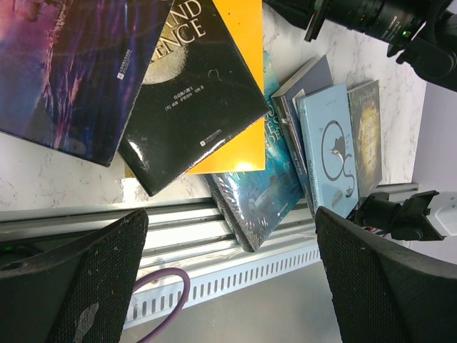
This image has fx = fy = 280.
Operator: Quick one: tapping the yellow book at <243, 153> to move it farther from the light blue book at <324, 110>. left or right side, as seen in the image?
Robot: right
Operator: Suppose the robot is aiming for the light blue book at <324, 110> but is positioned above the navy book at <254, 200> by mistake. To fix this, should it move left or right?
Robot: right
